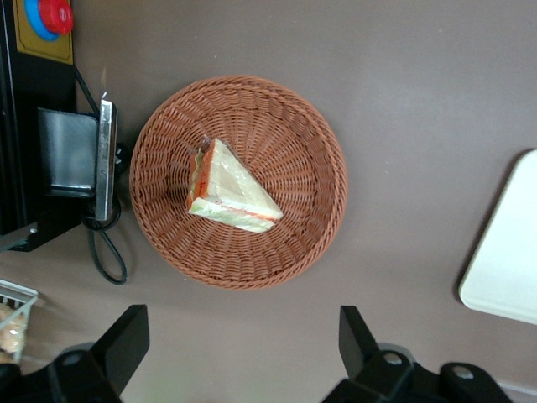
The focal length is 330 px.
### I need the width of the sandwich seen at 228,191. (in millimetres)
My estimate is 122 mm.

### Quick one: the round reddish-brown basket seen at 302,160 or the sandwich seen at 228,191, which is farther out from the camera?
The round reddish-brown basket, I'd say.

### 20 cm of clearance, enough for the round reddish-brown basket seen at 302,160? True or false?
false

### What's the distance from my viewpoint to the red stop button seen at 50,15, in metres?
I'd say 0.360 m.

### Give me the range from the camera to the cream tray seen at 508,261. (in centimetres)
Looks like 50.9 cm.

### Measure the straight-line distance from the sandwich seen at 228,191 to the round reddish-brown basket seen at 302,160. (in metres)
Looks like 0.131 m.

